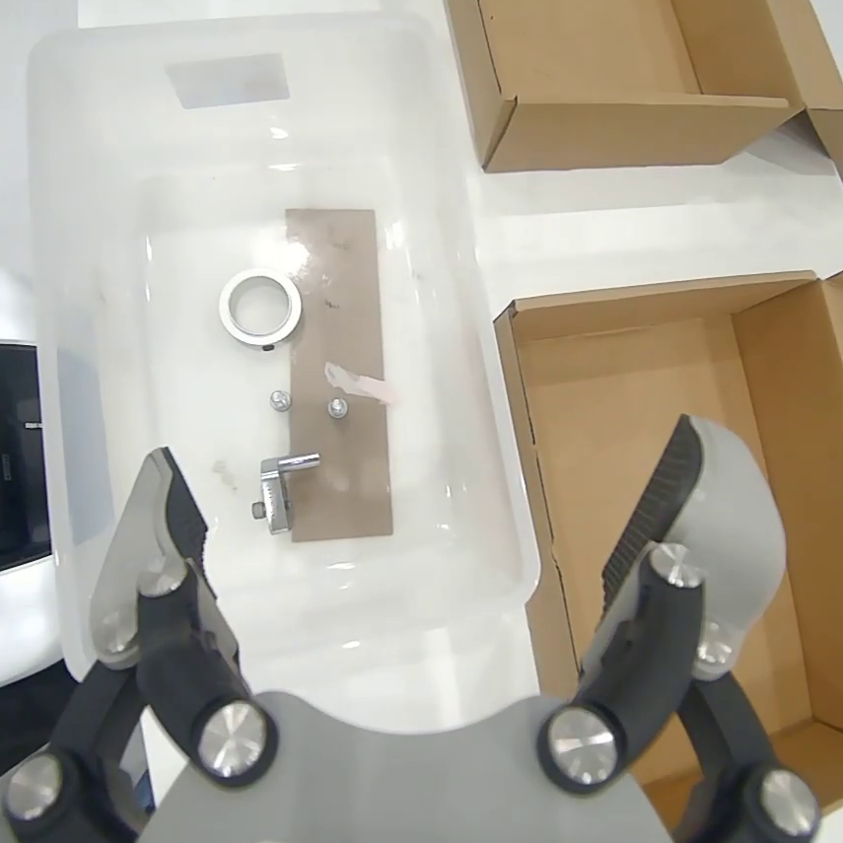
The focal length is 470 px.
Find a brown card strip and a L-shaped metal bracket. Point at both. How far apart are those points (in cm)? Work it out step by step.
Brown card strip: at (336, 316), depth: about 30.8 cm
L-shaped metal bracket: at (274, 487), depth: about 28.6 cm
Difference across the image: about 11.5 cm
Depth difference = 30.8 - 28.6 = 2.2 cm
Total distance = sqrt(difference across the image^2 + depth difference^2) = sqrt(11.5^2 + 2.2^2) = 11.7 cm
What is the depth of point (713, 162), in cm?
36.9
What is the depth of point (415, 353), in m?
0.314
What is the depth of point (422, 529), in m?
0.300
